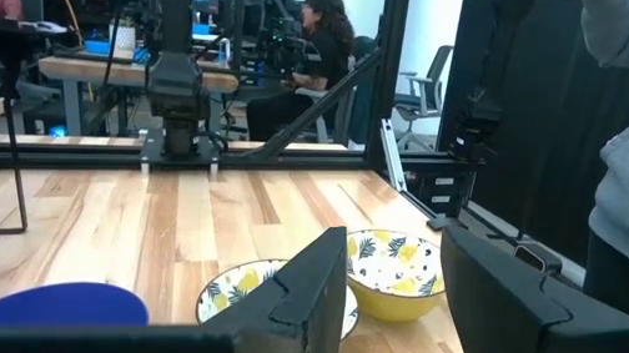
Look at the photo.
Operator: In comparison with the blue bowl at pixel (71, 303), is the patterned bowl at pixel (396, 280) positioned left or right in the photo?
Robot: Right.
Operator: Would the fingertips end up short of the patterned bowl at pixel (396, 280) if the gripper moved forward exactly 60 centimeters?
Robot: No.
